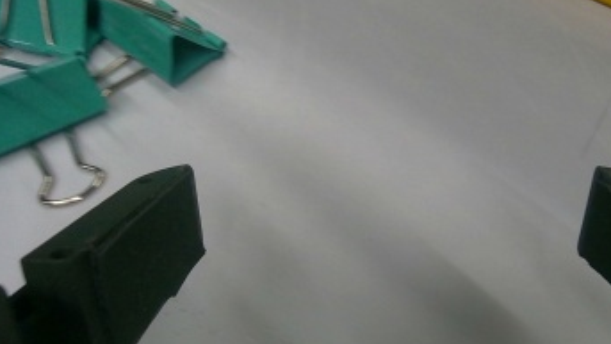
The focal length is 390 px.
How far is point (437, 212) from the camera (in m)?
0.129
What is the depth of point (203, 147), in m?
0.133
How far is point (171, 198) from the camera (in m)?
0.076
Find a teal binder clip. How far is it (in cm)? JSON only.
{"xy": [47, 98], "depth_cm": 12.1}
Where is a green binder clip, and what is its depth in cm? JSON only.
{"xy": [159, 38], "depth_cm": 13.3}
